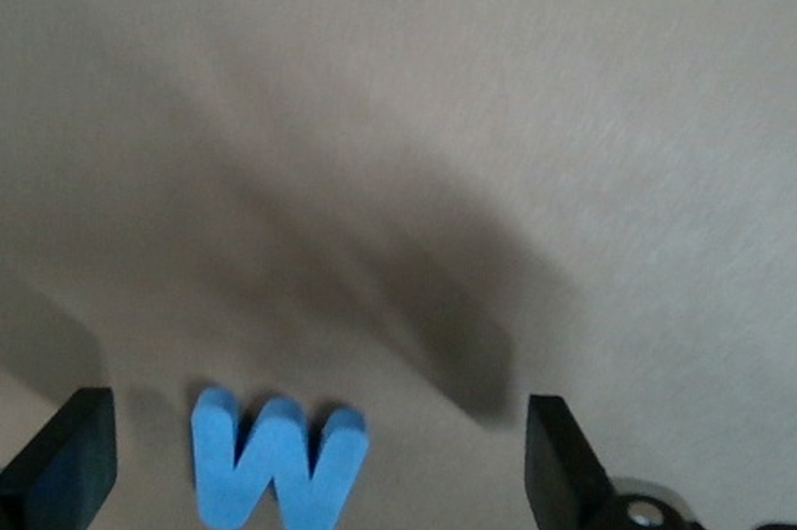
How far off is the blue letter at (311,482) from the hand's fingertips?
1.3 centimeters
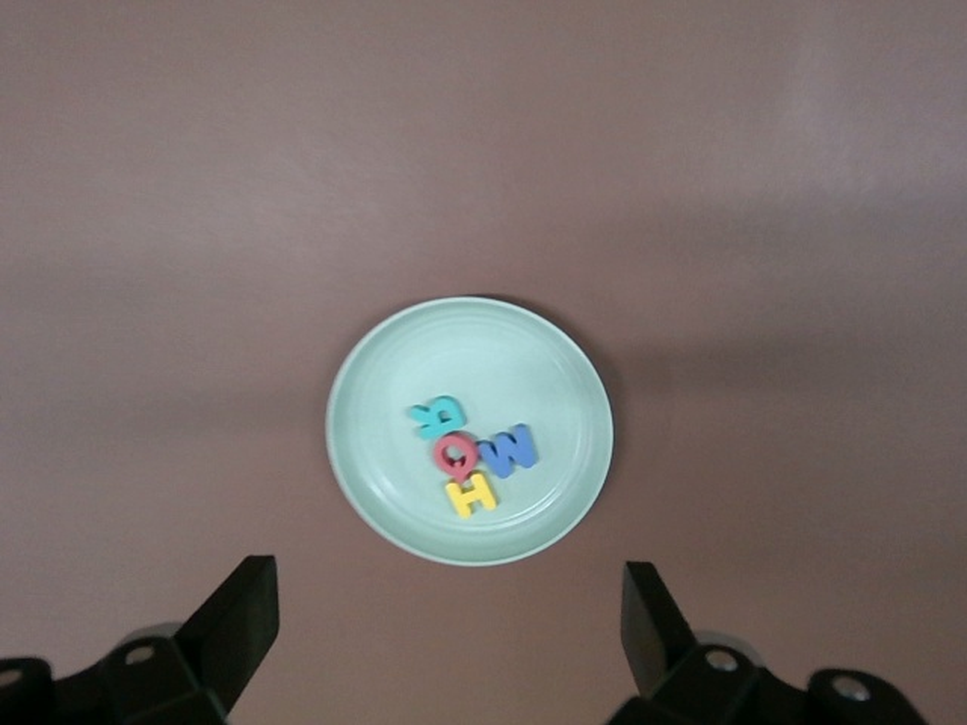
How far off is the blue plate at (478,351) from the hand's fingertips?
26.3 centimeters
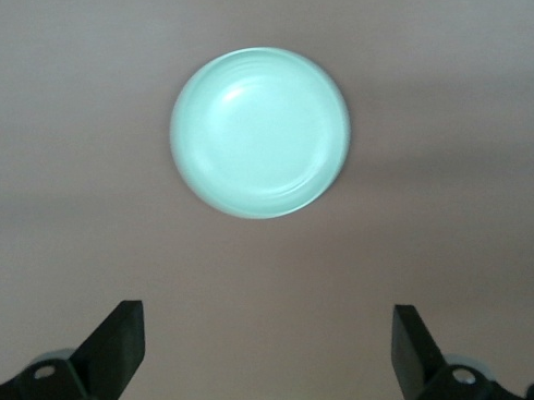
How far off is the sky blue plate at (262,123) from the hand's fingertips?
36.1 centimeters
